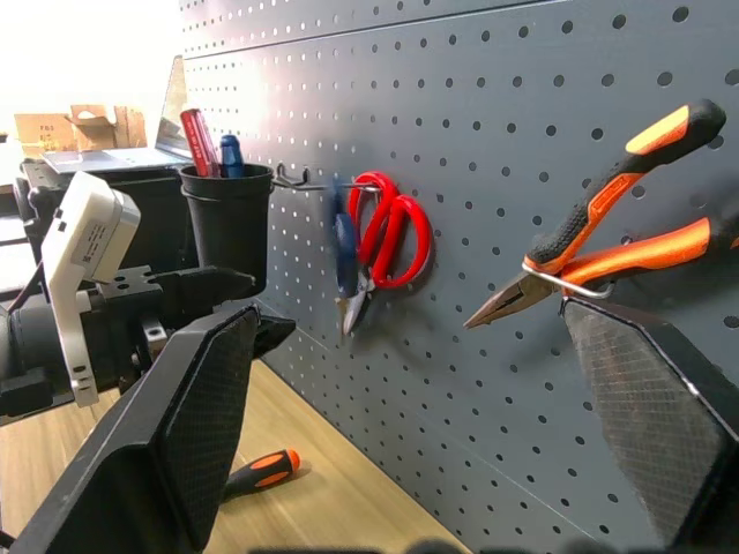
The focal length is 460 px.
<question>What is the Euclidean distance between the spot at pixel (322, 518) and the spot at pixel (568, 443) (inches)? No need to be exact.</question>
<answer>~9 in.</answer>
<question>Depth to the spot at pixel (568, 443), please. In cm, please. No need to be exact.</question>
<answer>~27 cm.</answer>
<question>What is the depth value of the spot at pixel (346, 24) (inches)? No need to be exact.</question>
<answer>~13 in.</answer>
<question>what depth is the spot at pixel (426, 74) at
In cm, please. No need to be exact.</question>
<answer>~28 cm.</answer>
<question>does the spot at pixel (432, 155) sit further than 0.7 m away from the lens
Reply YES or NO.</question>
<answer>NO.</answer>
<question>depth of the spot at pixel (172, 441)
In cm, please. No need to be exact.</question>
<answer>~7 cm.</answer>
